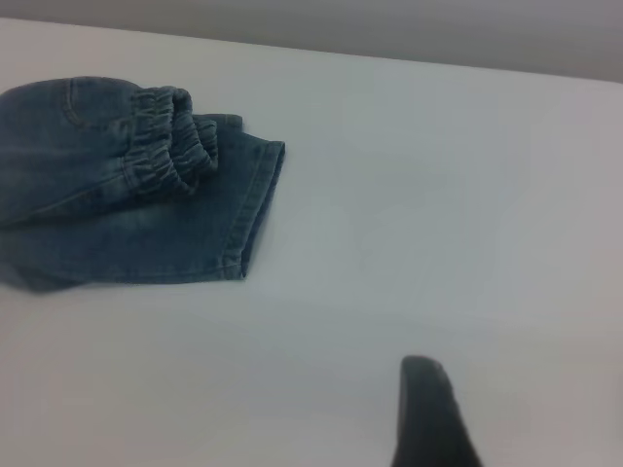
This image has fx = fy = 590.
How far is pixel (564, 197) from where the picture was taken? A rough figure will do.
23in.
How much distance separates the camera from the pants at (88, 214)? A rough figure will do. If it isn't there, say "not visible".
22in.
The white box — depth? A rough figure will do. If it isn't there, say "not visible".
not visible
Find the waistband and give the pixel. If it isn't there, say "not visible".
(170, 146)
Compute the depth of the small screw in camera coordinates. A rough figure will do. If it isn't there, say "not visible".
not visible
